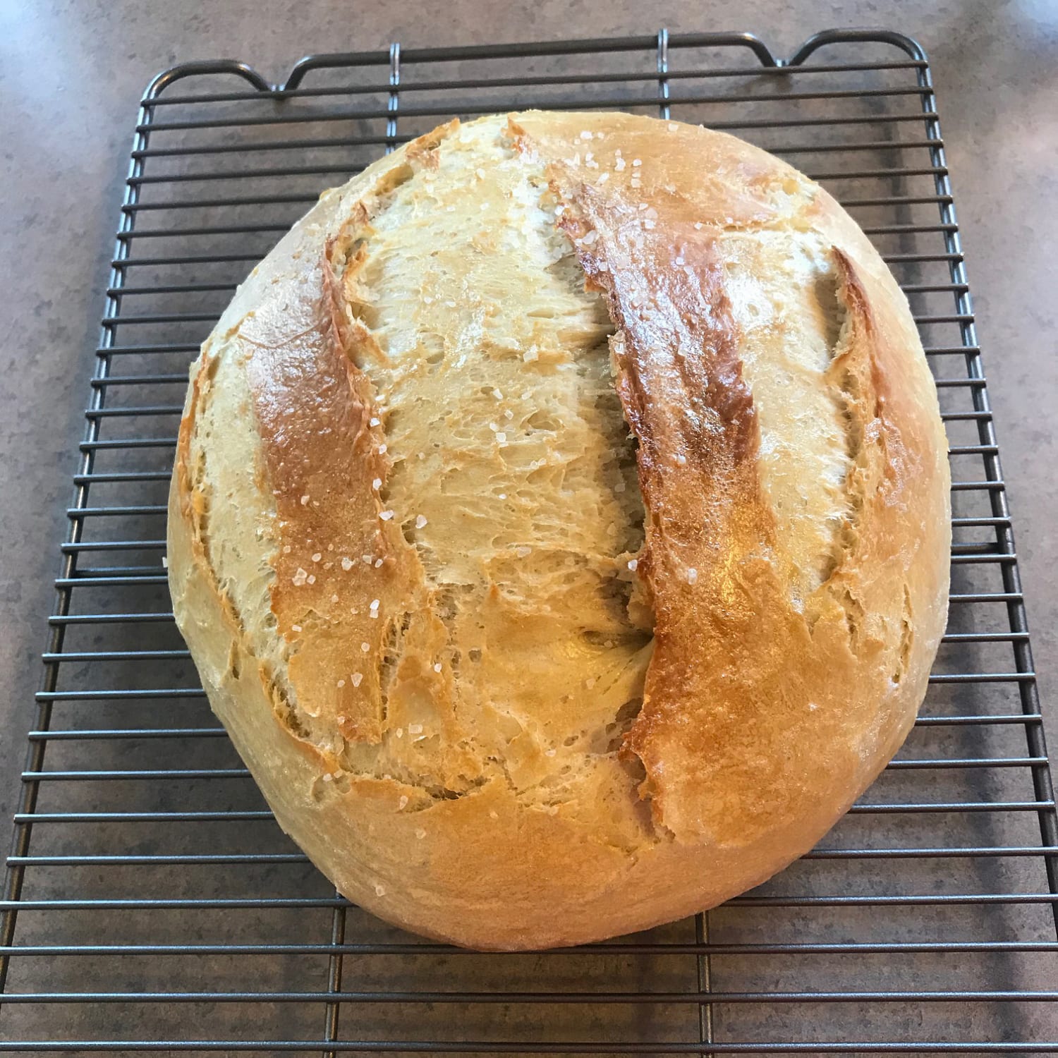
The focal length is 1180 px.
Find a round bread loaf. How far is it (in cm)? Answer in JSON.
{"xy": [562, 525], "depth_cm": 28.7}
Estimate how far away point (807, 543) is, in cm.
29.1
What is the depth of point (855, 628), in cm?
29.1
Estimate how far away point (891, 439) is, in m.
0.30
